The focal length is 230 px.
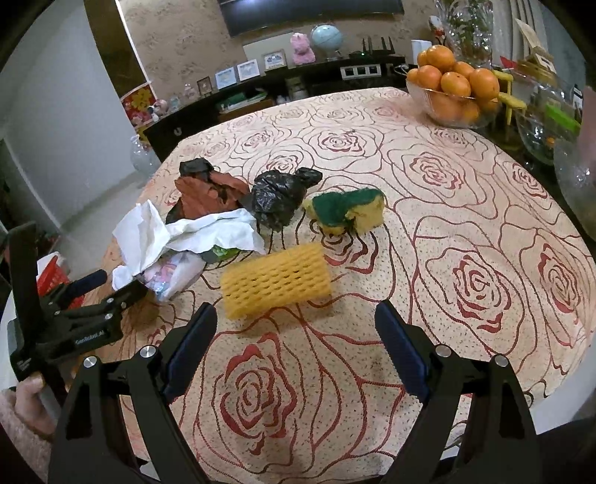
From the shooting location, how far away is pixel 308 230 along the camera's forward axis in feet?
0.673

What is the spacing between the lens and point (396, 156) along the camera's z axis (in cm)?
25.3

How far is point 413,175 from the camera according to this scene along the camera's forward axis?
0.222 meters

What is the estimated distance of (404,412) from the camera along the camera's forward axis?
0.093m

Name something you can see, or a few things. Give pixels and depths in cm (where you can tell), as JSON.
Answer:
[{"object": "yellow foam net sleeve", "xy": [276, 279]}, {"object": "green-and-yellow sponge", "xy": [346, 210], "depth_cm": 16.2}, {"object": "desk", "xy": [465, 209], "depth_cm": 17.4}, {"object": "crumpled white tissue paper", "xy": [193, 235], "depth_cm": 17.7}]

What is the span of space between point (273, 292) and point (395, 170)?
0.632ft

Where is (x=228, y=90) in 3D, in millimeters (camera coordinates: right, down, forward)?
(-397, -906, 1081)

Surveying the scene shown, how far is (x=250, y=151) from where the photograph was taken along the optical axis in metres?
0.362

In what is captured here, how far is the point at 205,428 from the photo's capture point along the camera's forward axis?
0.353 ft

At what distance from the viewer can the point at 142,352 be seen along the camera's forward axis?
65mm

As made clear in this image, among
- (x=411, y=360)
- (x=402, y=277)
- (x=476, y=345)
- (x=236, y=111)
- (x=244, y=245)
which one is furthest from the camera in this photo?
(x=236, y=111)

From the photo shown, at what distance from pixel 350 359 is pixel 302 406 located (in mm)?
41

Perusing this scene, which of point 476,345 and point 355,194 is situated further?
point 355,194

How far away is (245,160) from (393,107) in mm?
324

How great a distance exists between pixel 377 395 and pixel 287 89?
5.154 ft

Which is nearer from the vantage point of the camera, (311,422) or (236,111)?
(311,422)

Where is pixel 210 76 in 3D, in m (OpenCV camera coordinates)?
(-0.524, -1.038, 1.058)

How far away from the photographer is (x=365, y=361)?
0.121 metres
